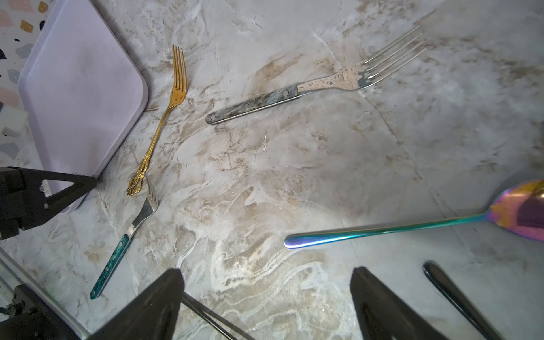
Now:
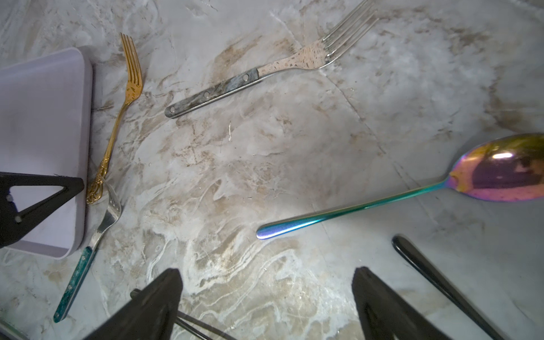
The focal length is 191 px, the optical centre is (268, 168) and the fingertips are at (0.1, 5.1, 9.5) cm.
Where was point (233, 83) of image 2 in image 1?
[273, 98]
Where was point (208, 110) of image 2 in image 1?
[246, 120]
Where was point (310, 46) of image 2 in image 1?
[351, 68]
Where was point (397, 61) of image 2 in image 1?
[440, 89]
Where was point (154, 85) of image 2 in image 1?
[197, 92]
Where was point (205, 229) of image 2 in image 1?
[235, 232]
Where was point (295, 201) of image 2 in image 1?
[325, 216]
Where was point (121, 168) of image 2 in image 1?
[160, 166]
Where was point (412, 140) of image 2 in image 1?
[452, 168]
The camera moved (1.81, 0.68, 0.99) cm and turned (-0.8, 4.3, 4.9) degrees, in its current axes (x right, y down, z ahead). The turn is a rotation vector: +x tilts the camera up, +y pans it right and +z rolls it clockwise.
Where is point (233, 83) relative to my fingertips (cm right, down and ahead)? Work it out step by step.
In image 1: (273, 98)
Lens distortion: small
Without the rotation = (273, 98) rotated by (0.8, -4.3, -4.9) degrees = (253, 95)
Shift in x = 253 - 233 = 20 px
Pixels from centre = 253 - 268 = -15 px
Depth = (focal length · move right - pixels from centre · move ahead) / shift = (191 · 1.81 - (-15) · 0.99) / 20 = (345.71 - (-14.85)) / 20 = 360.56 / 20 = 18.0 cm
Right of the camera ≈ -3.3 cm
Down from the camera ≈ -7.5 cm
From the fingertips = (right, down, depth) - fingertips = (-3.3, -7.5, 18.0) - (0.1, 5.1, 9.5) = (-3.4, -12.6, 8.5) cm
Would closing now pinch that exact spot? no
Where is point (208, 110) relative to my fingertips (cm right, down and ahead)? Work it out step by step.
In image 1: (246, 120)
Lens distortion: small
Without the rotation = (246, 120) rotated by (0.8, -4.3, -4.9) degrees = (227, 119)
Shift in x = 227 - 208 = 19 px
Pixels from centre = 227 - 268 = -41 px
Depth = (focal length · move right - pixels from centre · move ahead) / shift = (191 · 1.81 - (-41) · 0.99) / 19 = (345.71 - (-40.59)) / 19 = 386.3 / 19 = 20.3 cm
Right of the camera ≈ -6.3 cm
Down from the camera ≈ -5.8 cm
From the fingertips = (right, down, depth) - fingertips = (-6.3, -5.8, 20.3) - (0.1, 5.1, 9.5) = (-6.4, -10.9, 10.8) cm
Would closing now pinch that exact spot? no
